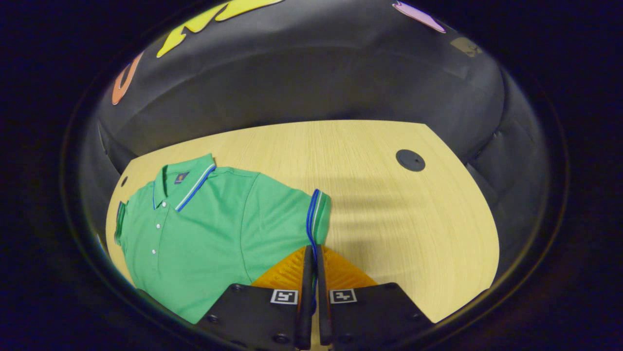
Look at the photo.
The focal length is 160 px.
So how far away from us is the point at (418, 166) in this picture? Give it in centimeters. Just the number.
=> 21.7
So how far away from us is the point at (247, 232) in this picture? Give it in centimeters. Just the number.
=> 15.7
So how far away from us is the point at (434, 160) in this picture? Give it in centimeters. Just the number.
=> 22.6
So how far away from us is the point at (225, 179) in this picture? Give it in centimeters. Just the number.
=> 21.1
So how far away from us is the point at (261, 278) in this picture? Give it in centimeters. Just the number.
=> 7.9
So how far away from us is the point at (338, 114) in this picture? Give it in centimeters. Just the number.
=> 31.4
